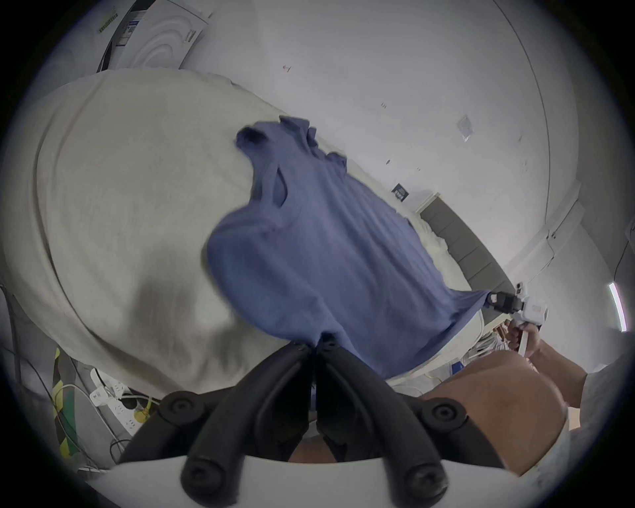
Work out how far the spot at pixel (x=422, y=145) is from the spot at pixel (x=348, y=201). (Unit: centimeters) Just about 139.7 cm.
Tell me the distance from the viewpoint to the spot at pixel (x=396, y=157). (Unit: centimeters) 124.0 cm from the camera.
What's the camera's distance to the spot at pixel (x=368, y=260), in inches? Approximately 8.7 in.
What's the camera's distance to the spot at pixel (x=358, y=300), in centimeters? It's 17.8 cm away.
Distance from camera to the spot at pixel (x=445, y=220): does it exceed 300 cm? No
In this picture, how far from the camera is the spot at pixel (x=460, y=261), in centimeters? The camera is 108.1 cm from the spot at pixel (x=460, y=261).
